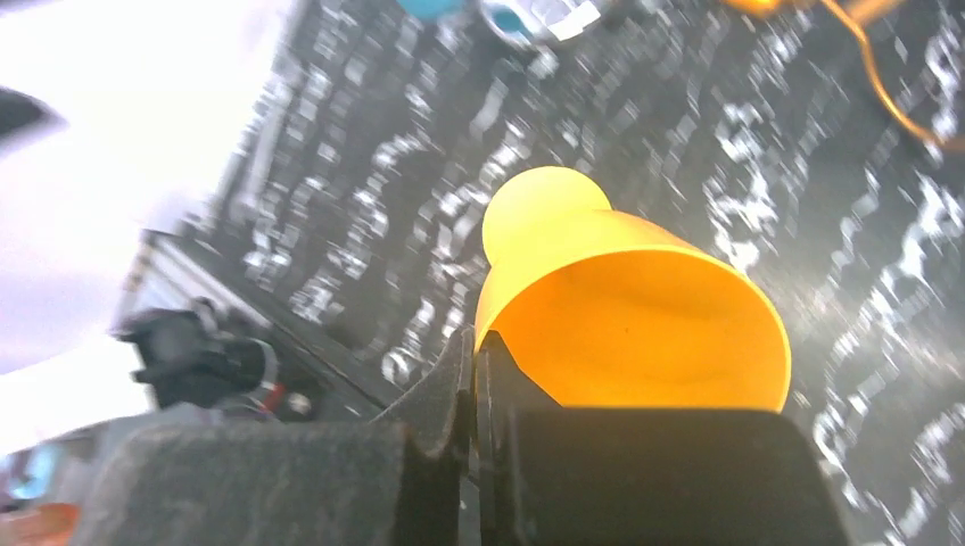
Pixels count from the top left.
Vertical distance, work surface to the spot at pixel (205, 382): 9.8 centimetres
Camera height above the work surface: 40.7 centimetres
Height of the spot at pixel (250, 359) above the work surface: 3.9 centimetres
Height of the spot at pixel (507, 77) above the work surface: 0.0 centimetres
